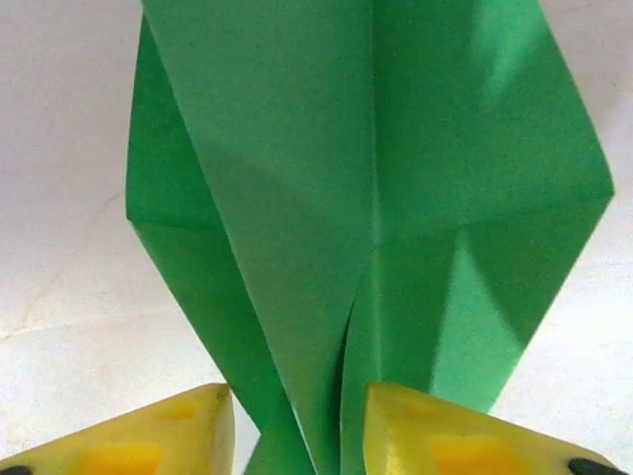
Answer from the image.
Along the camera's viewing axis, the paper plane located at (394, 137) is 9.9 centimetres out.
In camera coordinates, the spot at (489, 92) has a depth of 9.5 centimetres.
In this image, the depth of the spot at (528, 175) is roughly 10.1 centimetres.
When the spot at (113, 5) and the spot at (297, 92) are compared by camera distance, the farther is the spot at (113, 5).
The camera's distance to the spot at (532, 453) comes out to 6.8 centimetres.
